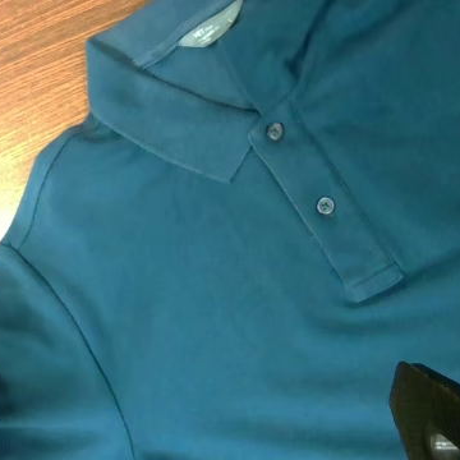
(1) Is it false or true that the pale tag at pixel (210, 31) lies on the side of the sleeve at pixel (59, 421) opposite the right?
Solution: False
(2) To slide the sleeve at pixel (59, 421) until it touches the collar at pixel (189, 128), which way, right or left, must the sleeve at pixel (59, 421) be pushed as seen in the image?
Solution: Right
